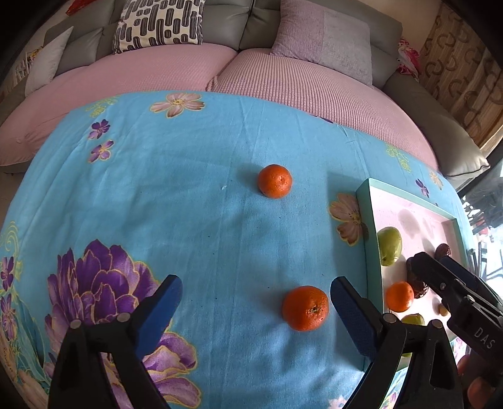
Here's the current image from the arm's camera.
<question>I need the 3D location of the big purple flower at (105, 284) in the camera's coordinate frame (x right, y down, z forward). What is it in centimeters?</question>
<answer>(-13.3, 5.6, 12.7)</answer>
